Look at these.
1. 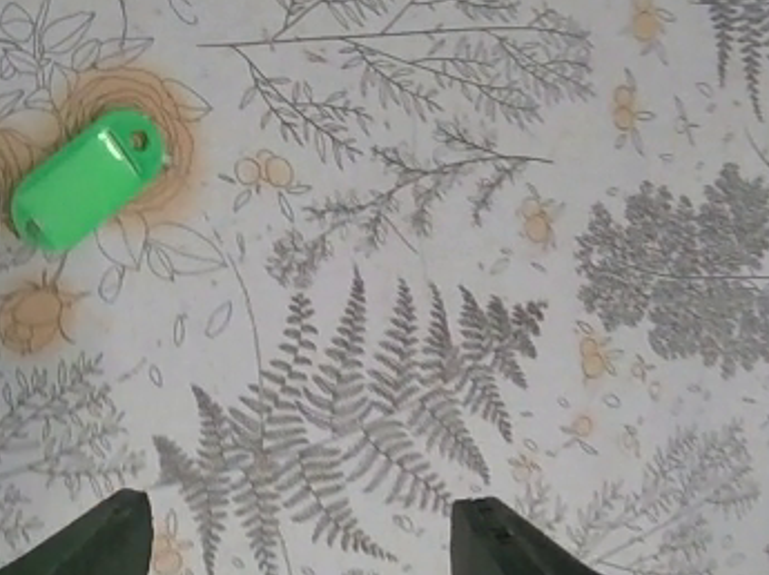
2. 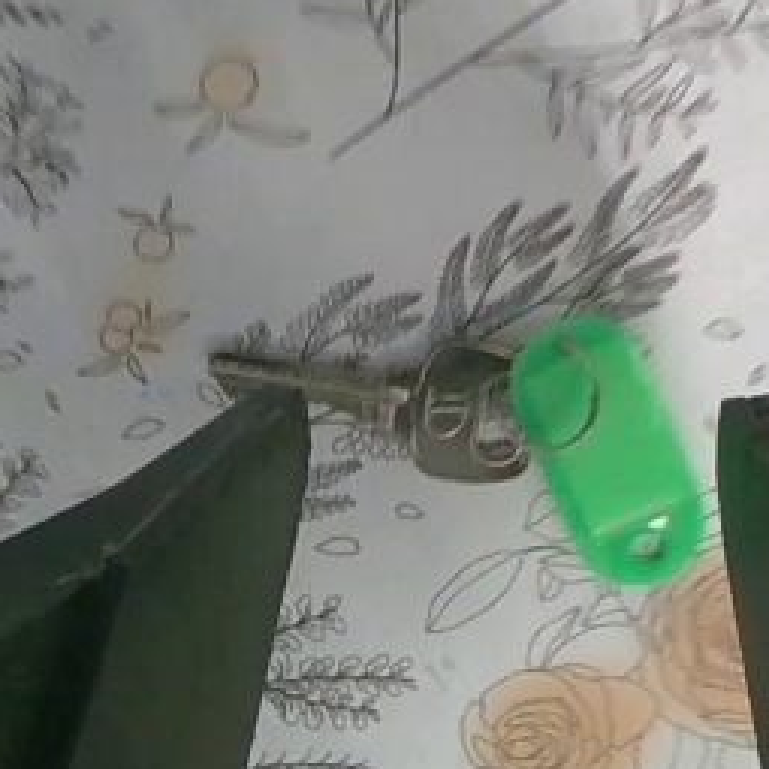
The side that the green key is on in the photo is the right.
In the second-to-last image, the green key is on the left.
